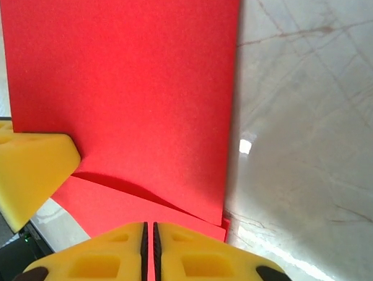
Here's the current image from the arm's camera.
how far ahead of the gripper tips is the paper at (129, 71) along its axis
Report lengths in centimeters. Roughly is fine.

Still 3 cm.

